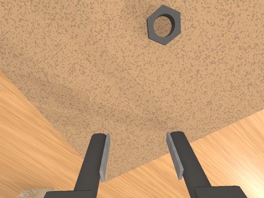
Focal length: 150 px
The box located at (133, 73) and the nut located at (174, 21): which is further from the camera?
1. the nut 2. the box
2
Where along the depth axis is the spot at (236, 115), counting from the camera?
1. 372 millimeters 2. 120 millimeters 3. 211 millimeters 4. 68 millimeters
2
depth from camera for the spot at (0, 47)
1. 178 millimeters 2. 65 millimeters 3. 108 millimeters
3
